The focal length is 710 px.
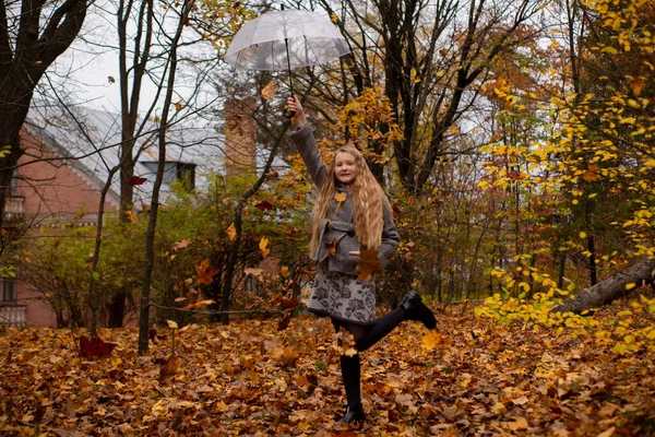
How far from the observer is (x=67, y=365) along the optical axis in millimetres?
7137

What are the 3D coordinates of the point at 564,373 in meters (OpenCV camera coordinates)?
(1.69, 1.10, 5.04)

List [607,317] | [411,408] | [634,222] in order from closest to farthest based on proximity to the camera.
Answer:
[411,408] < [634,222] < [607,317]

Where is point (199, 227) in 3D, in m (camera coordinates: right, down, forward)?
(-2.35, 0.17, 13.03)

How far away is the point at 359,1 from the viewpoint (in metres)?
15.8

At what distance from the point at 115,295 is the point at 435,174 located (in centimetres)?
741

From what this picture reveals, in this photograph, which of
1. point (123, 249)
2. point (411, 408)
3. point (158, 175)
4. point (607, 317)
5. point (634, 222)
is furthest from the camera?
point (123, 249)

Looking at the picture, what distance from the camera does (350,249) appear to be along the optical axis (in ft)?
14.6

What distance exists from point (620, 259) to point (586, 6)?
26.1 feet

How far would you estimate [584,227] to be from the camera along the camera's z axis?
44.4ft

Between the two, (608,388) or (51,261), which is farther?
(51,261)

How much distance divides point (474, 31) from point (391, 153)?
5.03m

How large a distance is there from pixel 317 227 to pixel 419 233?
24.3 ft

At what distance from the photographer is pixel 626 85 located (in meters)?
3.53

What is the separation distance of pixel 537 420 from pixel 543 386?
940 mm

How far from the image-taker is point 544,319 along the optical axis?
4.12 m

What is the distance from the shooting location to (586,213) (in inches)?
556

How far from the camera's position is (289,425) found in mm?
4523

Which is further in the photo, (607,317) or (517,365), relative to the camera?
(607,317)

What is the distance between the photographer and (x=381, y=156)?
11414mm

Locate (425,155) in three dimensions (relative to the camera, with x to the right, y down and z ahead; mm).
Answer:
(2101, -1350, 15266)

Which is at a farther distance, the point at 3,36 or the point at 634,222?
the point at 3,36

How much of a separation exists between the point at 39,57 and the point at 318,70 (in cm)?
1076
